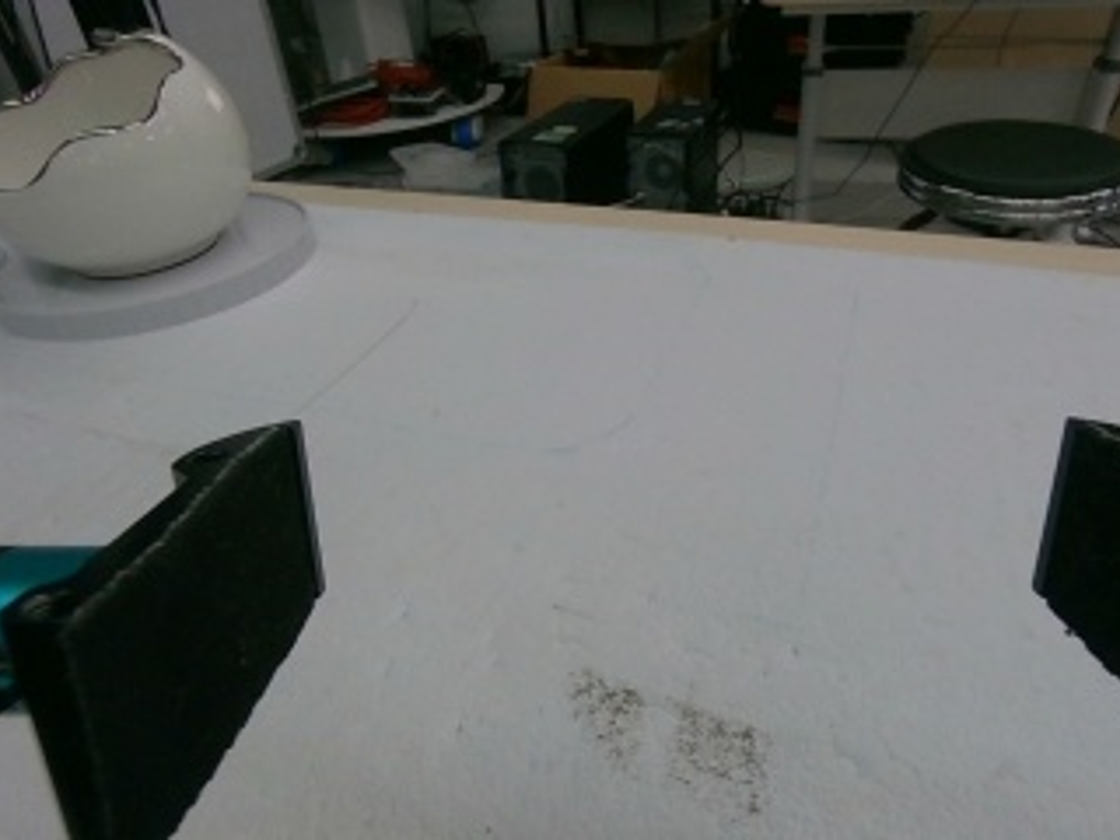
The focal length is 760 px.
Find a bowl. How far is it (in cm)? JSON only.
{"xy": [103, 166], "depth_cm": 33.5}
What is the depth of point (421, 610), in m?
0.215
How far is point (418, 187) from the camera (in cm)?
256.9
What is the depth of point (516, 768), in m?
0.176
